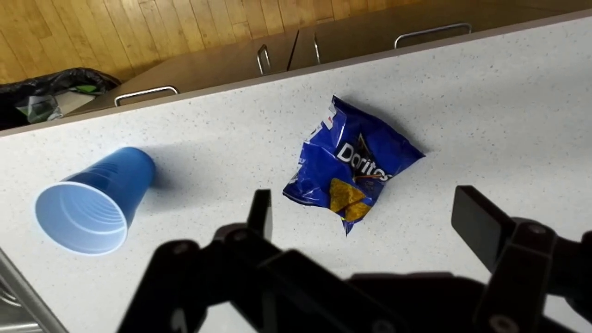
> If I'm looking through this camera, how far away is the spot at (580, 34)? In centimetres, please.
34.8 centimetres.
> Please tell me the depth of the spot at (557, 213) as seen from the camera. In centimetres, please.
45.1 centimetres.
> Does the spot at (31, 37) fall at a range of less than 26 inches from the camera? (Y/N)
N.
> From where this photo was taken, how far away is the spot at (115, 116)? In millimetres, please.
416 millimetres.
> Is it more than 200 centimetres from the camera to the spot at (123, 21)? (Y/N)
N.
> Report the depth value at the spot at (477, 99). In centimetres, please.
38.5 centimetres.
